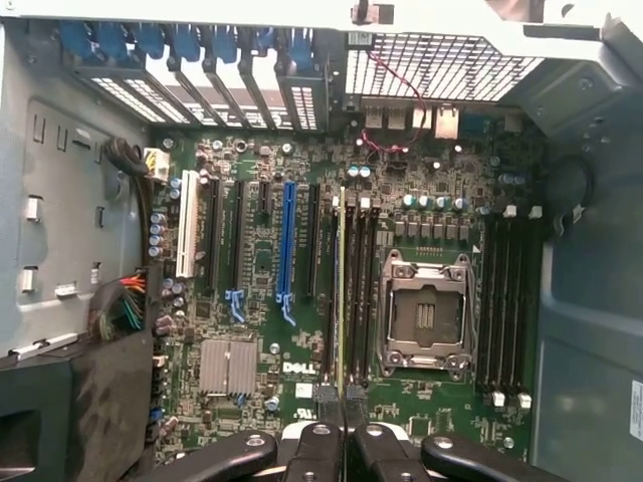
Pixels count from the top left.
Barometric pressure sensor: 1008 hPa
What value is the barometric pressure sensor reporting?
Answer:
The barometric pressure sensor reads 1008 hPa.
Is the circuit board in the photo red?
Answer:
No, the circuit board is green.
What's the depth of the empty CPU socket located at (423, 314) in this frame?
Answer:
That's 32.1 centimeters.
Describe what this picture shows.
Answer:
A black gripper holds a thin memory-like stick over the green Dell motherboard inside an open computer case, with expansion slots, a processor socket and a silver heatsink in view.
